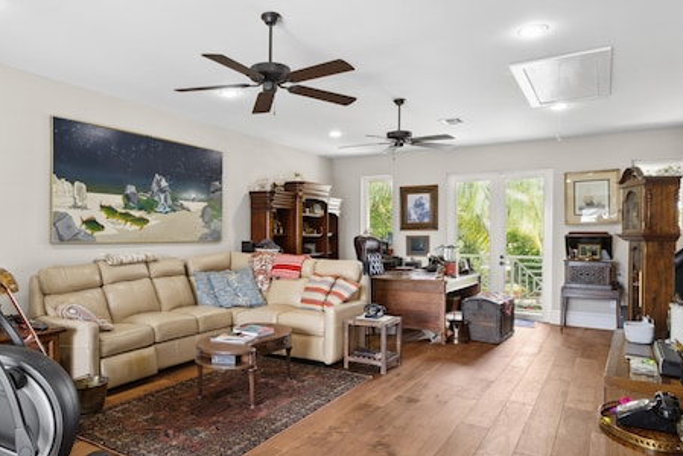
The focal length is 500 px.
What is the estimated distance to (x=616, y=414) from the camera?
2003 mm

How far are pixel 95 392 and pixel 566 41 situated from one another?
403 cm

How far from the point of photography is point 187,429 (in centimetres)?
306

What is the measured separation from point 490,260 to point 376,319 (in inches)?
143

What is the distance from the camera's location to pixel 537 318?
7417 millimetres

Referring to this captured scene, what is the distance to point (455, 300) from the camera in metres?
6.31

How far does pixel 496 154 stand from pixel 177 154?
466cm

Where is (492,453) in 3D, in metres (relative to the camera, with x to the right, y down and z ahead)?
(0.83, 1.26, 2.92)

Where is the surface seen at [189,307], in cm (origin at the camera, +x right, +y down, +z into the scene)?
(-155, 81, 499)

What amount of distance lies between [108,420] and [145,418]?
23 centimetres

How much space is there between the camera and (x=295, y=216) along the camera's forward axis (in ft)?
23.3

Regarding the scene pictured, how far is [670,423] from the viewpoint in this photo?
1.87 metres

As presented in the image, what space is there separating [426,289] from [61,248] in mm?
3823

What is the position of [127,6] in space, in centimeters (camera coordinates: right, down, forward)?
(-129, -133, 291)

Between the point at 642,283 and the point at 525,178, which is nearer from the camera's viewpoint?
the point at 642,283

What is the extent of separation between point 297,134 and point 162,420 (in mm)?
4434

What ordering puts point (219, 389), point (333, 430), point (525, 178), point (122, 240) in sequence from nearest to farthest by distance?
point (333, 430), point (219, 389), point (122, 240), point (525, 178)

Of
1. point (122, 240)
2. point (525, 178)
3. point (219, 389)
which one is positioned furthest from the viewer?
point (525, 178)

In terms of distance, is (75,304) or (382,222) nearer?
(75,304)

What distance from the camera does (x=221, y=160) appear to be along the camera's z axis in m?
6.20

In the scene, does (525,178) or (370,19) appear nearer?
(370,19)

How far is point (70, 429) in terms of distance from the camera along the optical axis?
2226mm

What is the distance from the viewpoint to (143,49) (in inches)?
142
